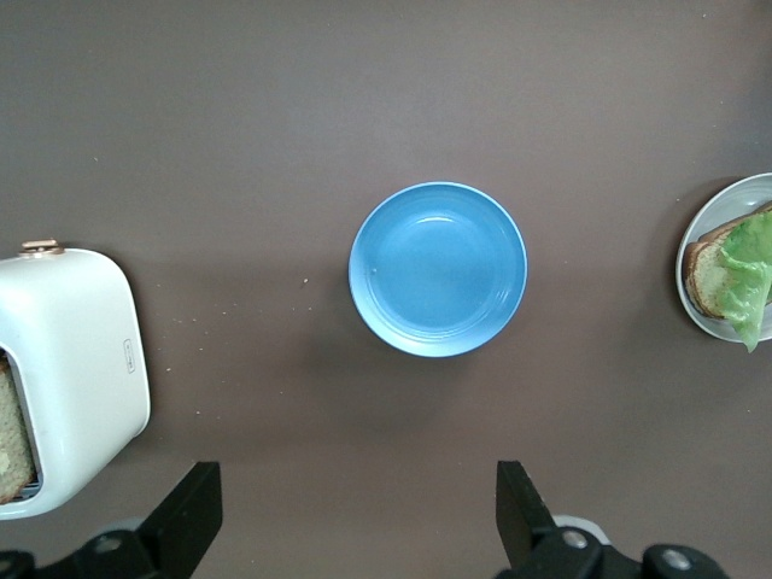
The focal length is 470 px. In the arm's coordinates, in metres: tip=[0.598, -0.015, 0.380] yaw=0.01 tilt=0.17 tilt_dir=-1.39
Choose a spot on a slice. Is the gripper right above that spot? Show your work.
Slice: pixel (16, 436)
Where the gripper would land: (370, 266)
Gap right in the picture ≈ -0.300 m
Gap up in the picture ≈ -0.106 m
Picture right, in the arm's axes = (cos(yaw), sin(yaw)) = (cos(0.01), sin(0.01)) = (1.000, 0.010)
Picture up, in the arm's axes = (-sin(yaw), cos(yaw)) = (-0.010, 1.000)
Move = gap right × picture right + gap up × picture up = -0.300 × (1.000, 0.010) + (-0.106) × (-0.010, 1.000) = (-0.299, -0.109) m
Goal = tip + move = (0.598, -0.015) + (-0.299, -0.109) = (0.299, -0.124) m
Distance to move = √((-0.299)² + (-0.109)²) = 0.318 m
Lined up (within 0.02 m)? 0.318 ≥ 0.02, so no
